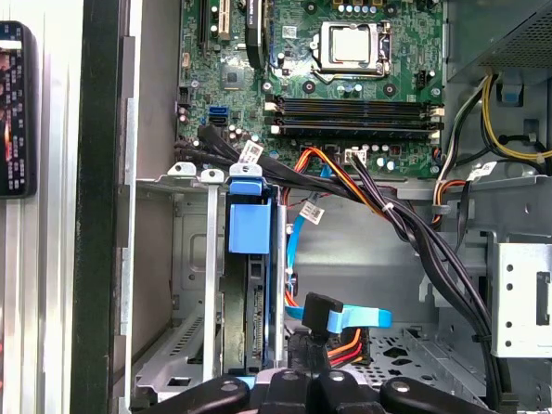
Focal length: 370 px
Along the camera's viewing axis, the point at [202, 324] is 12.0 inches out.
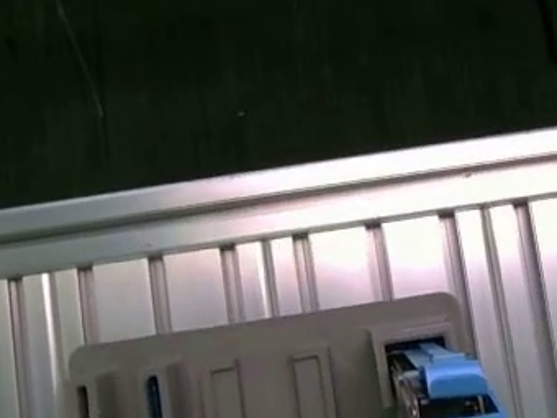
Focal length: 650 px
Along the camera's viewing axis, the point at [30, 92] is 47.1 inches out.
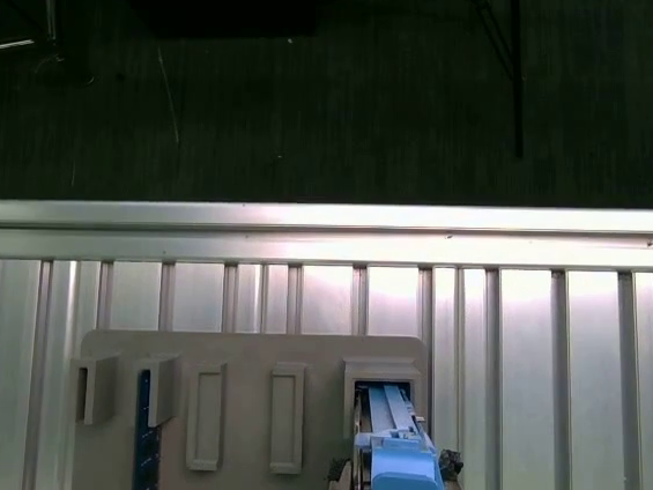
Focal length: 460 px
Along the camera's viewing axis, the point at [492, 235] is 10.7 inches out.
